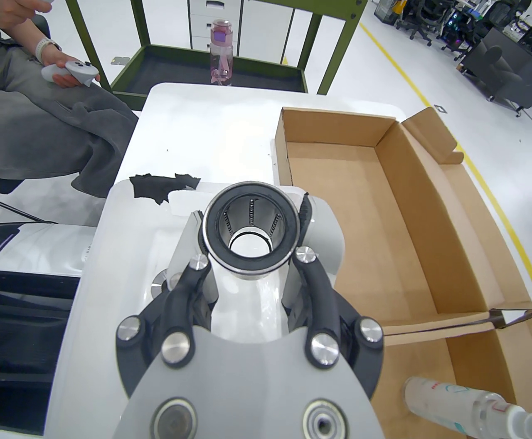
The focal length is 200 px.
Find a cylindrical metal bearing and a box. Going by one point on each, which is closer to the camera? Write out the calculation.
Cylindrical metal bearing: pixel (230, 206), depth ≈ 11.3 cm
Box: pixel (429, 265), depth ≈ 27.0 cm
Comparison: 11.3 < 27.0
Closer: cylindrical metal bearing
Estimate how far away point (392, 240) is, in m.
0.30
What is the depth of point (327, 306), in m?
0.07
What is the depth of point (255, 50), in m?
1.61
